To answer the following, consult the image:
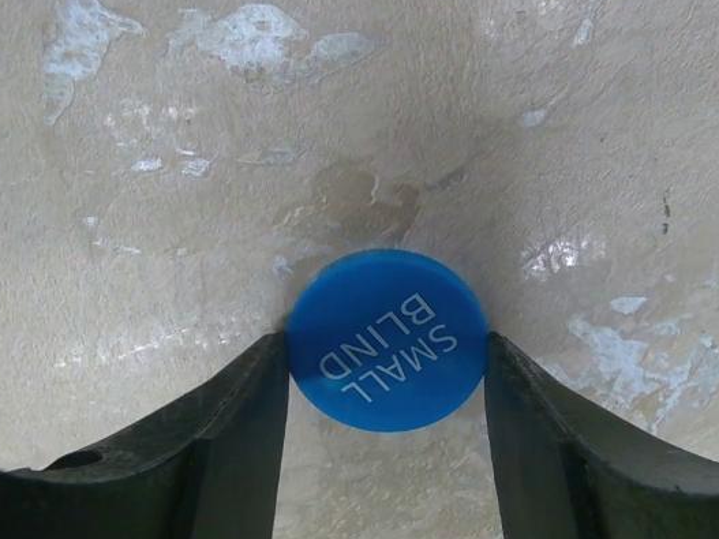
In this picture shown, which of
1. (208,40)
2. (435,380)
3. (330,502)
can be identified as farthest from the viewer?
(330,502)

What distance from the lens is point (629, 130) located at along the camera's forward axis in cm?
12.5

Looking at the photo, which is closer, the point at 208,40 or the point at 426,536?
the point at 208,40

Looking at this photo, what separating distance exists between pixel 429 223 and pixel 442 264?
0.035 ft

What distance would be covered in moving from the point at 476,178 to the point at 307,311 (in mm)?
50

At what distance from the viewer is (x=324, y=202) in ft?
0.447

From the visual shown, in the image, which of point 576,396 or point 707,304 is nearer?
point 576,396

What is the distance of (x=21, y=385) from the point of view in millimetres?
163

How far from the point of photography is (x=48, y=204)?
141mm

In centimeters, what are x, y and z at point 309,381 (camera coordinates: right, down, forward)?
(-1.2, 2.8, 14.8)

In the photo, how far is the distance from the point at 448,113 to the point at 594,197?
0.038 metres

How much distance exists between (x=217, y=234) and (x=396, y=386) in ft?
0.187

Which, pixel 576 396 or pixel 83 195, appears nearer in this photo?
pixel 576 396

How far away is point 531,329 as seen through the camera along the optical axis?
5.76 inches

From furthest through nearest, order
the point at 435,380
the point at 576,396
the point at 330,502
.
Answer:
the point at 330,502, the point at 435,380, the point at 576,396

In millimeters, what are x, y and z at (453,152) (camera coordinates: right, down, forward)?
(21, -26, 130)

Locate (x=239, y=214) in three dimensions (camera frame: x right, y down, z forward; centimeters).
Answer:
(-2.8, -1.3, 13.9)

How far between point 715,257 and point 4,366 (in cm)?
18.2

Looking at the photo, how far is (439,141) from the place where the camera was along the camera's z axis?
12.9cm

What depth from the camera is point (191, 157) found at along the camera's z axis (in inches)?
5.27

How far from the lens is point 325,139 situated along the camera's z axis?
0.428ft

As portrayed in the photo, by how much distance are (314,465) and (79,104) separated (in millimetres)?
110

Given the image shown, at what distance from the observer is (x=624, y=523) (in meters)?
0.059
